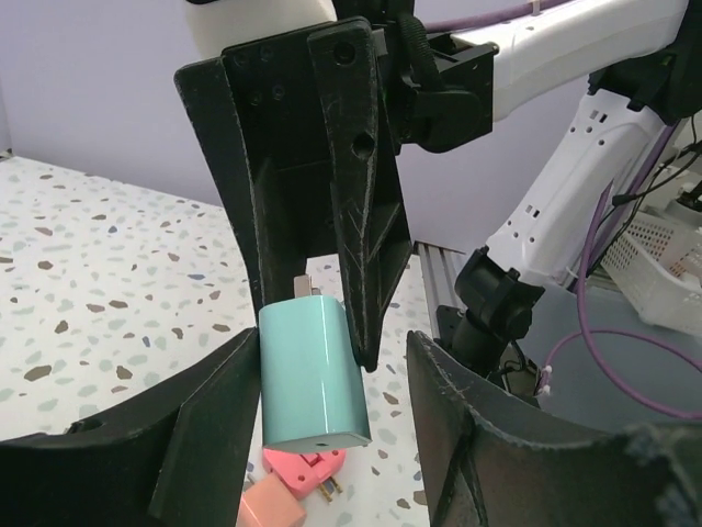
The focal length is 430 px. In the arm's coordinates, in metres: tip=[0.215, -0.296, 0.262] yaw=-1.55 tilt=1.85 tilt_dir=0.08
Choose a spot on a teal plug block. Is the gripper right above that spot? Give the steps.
Teal plug block: pixel (313, 397)
Spot straight below the gripper: (334, 337)
Gap right in the image ≈ -0.006 m
Gap up in the image ≈ -0.030 m
Image right, in the arm's axes = (cos(yaw), sin(yaw)) = (cos(-1.55), sin(-1.55)) = (0.021, -1.000)
Image up, in the arm's axes = (-sin(yaw), cos(yaw)) = (1.000, 0.021)
Move = gap right × image right + gap up × image up = -0.006 × (0.021, -1.000) + (-0.030) × (1.000, 0.021) = (-0.030, 0.005) m
Target = tip + move = (0.215, -0.296) + (-0.030, 0.005) = (0.185, -0.291) m
Length of the move = √((-0.030)² + 0.005²) = 0.030 m
Lined up (within 0.02 m)? 0.030 ≥ 0.02, so no
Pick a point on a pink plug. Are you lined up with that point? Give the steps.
Pink plug: pixel (303, 472)
Spot straight below the gripper: (334, 337)
Gap right in the image ≈ 0.017 m (measured parallel to the ground, though from here the point appears left of the landing spot)
Gap up in the image ≈ 0.102 m (measured parallel to the ground, though from here the point appears below the landing spot)
Image right, in the arm's axes = (cos(yaw), sin(yaw)) = (cos(-1.55), sin(-1.55)) = (0.021, -1.000)
Image up, in the arm's axes = (-sin(yaw), cos(yaw)) = (1.000, 0.021)
Move = gap right × image right + gap up × image up = 0.017 × (0.021, -1.000) + 0.102 × (1.000, 0.021) = (0.102, -0.015) m
Target = tip + move = (0.215, -0.296) + (0.102, -0.015) = (0.317, -0.311) m
Length of the move = √(0.102² + (-0.015)²) = 0.103 m
Lined up (within 0.02 m)? 0.103 ≥ 0.02, so no
